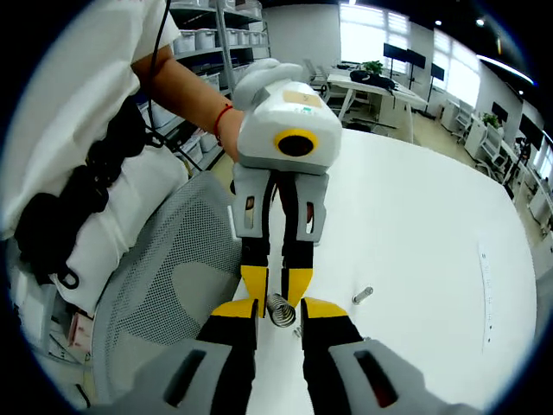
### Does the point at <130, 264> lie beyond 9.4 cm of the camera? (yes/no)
yes

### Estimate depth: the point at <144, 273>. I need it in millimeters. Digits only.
204

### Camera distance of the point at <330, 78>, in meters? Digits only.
1.578

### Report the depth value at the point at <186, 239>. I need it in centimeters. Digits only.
26.9

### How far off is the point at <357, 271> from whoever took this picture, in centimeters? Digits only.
29.2

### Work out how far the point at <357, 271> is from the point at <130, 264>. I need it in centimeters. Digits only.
36.5

